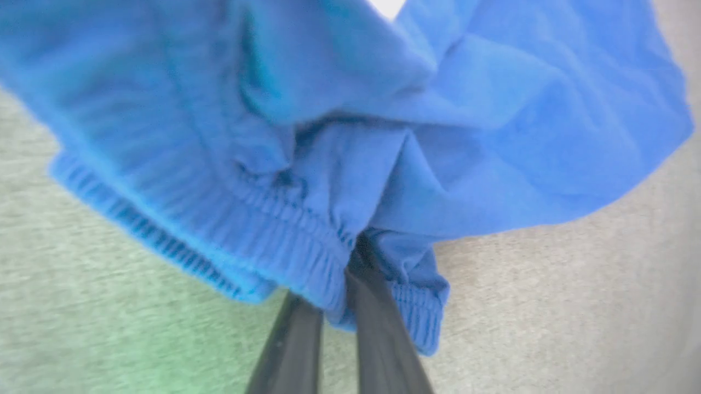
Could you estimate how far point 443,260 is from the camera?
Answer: 4.4 inches
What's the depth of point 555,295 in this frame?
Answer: 5.3 inches
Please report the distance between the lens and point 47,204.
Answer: 2.8 inches
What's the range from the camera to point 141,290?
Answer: 3.1 inches
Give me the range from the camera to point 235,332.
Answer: 3.3 inches
